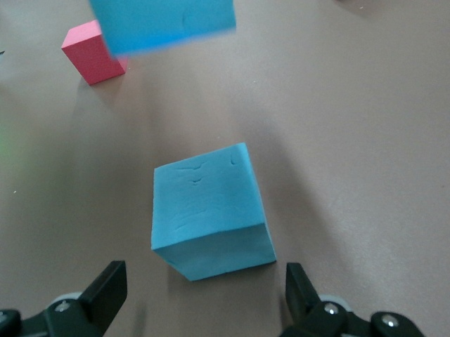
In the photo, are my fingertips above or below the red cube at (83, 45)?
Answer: In the photo, the fingertips are below the red cube at (83, 45).
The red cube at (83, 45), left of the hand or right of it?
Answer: For alignment with the red cube at (83, 45), the direction of travel is left.
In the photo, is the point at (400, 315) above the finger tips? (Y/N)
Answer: N.
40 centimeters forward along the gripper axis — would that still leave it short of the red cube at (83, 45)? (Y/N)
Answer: N
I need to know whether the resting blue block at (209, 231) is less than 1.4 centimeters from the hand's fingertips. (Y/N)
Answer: N
